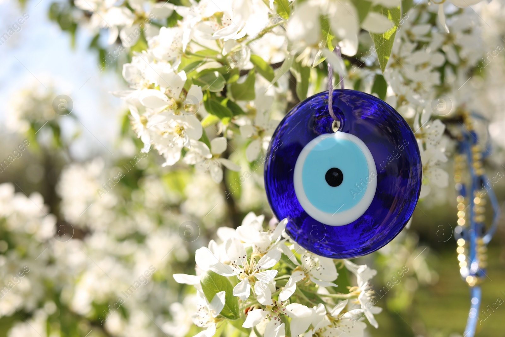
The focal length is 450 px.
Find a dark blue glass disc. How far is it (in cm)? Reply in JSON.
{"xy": [343, 175], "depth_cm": 22.8}
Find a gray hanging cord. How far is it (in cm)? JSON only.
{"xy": [331, 85], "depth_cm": 23.3}
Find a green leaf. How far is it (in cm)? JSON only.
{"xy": [386, 36], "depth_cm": 24.0}
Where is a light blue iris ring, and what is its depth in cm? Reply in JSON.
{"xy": [349, 186], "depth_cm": 22.9}
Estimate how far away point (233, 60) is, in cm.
29.6
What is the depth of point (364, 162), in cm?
22.7
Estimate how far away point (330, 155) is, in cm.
22.9
